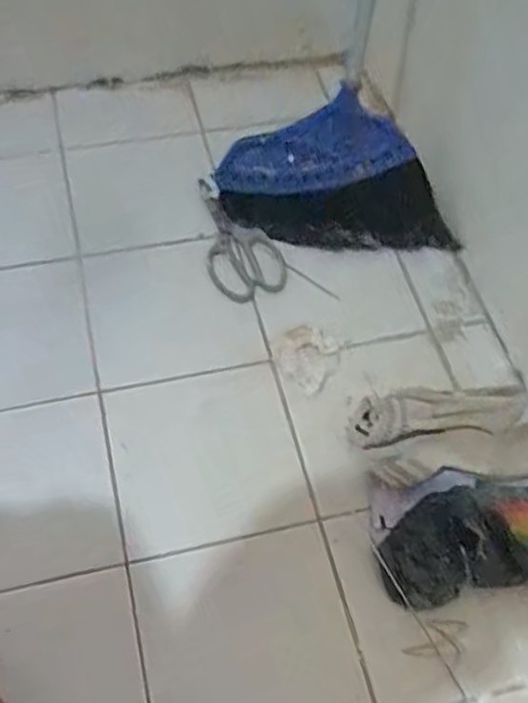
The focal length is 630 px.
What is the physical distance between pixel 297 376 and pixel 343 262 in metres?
0.20

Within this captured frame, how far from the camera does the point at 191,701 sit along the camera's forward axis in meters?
0.56

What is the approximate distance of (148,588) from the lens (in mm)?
602

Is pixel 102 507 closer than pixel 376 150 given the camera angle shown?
Yes

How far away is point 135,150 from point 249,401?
0.47 metres

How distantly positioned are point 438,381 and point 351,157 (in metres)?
0.30

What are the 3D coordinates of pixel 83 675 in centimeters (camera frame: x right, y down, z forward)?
(-16.8, 30.1, 55.3)

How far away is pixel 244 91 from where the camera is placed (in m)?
1.05

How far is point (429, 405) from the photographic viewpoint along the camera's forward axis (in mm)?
691

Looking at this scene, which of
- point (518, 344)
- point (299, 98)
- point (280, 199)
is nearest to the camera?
point (518, 344)

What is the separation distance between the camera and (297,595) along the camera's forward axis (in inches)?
23.91

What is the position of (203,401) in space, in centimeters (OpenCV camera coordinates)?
(-6.6, 5.7, 69.5)

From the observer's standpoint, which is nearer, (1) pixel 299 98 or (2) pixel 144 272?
(2) pixel 144 272

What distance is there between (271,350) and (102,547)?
0.30 m

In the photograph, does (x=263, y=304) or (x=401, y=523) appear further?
(x=263, y=304)

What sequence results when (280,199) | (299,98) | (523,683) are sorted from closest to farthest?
1. (523,683)
2. (280,199)
3. (299,98)

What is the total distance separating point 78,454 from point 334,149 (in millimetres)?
484

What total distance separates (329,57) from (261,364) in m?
0.56

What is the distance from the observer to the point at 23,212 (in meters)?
0.98

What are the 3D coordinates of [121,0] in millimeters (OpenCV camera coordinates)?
(-167, -405, 792)

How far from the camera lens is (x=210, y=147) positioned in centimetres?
98.0

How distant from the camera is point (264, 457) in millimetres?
671

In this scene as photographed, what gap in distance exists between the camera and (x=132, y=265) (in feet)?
2.64
